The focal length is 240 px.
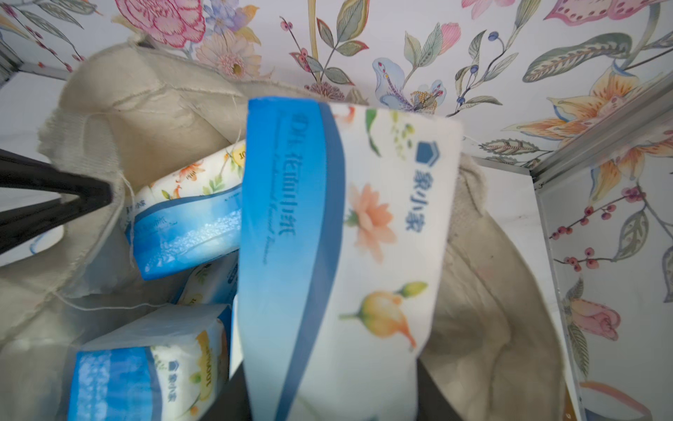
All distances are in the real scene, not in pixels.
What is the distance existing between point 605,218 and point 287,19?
58.8 cm

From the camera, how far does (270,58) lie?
0.418 metres

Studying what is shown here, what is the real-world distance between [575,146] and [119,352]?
0.659 m

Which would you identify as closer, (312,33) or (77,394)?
(77,394)

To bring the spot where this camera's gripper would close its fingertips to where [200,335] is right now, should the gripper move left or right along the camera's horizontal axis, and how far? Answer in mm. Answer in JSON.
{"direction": "left", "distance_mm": 82}

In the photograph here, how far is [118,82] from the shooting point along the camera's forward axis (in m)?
0.151

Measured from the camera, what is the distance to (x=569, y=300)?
1.350 ft

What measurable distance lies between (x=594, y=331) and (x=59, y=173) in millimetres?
648

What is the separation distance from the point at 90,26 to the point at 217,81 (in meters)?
0.499

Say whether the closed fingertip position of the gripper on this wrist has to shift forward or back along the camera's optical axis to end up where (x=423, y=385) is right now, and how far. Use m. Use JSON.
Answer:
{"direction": "back", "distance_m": 0.035}

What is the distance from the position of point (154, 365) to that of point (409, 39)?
1.449 ft

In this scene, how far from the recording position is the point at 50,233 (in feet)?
0.468

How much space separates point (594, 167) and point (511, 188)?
123mm

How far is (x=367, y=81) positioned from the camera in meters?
0.424

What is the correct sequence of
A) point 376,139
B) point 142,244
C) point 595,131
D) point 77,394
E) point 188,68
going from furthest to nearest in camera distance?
point 595,131, point 142,244, point 188,68, point 77,394, point 376,139

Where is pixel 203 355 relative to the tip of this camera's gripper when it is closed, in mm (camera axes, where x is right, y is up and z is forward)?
(-78, -38, 50)

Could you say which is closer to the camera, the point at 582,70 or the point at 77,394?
the point at 77,394

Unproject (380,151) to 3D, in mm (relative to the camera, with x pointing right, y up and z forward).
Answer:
(13, 12, 60)

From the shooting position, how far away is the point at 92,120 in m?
0.147

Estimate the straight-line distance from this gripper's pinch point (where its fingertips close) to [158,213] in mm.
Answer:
165

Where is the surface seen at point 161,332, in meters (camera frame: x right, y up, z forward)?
(-0.110, -0.079, 0.154)

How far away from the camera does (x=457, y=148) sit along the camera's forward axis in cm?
6.2

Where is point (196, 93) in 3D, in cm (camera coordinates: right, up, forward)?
(-9.6, 7.3, 17.1)

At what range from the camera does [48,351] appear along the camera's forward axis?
13.6cm

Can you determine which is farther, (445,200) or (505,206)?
(505,206)

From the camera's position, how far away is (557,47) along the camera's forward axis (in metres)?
0.323

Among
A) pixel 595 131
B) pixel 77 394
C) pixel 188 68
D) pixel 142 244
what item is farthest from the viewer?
pixel 595 131
